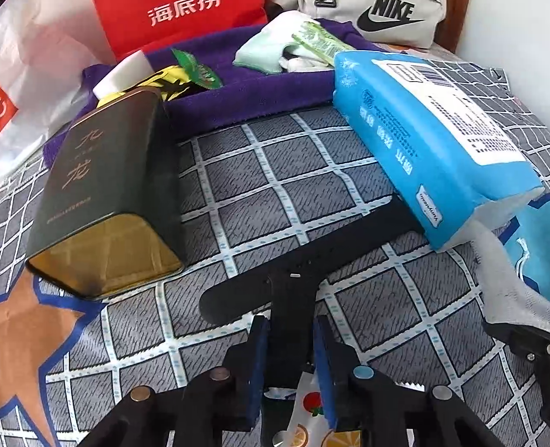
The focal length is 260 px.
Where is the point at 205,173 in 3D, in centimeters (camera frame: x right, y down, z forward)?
(-4.9, -3.6, 18.0)

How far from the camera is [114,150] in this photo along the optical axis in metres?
0.110

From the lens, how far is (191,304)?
0.423 feet

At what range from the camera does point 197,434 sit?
0.047 metres

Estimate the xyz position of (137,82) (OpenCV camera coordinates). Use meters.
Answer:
(-0.154, -0.162, 0.233)

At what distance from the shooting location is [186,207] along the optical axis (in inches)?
6.48

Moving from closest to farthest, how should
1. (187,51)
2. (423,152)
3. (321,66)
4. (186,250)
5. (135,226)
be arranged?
(135,226) → (423,152) → (186,250) → (321,66) → (187,51)

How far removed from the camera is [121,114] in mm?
131

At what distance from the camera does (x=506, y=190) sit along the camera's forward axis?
0.308ft

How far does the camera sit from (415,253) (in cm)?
13.7

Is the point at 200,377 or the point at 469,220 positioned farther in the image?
the point at 469,220

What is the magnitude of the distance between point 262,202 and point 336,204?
0.046 meters

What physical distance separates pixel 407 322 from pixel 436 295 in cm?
2.5

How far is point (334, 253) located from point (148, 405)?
0.116 m

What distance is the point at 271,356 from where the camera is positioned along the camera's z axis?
0.364 ft

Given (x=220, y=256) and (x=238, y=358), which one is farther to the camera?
(x=220, y=256)

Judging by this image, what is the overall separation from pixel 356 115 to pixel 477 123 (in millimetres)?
91

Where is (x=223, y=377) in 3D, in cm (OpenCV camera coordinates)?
(-1.7, 4.8, 7.2)

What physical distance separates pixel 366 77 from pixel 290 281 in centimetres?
14.1

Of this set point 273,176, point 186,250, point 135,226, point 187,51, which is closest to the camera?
point 135,226

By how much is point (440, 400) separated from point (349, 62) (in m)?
0.204

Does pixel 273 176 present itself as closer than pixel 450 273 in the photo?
No

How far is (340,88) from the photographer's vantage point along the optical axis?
0.619 ft
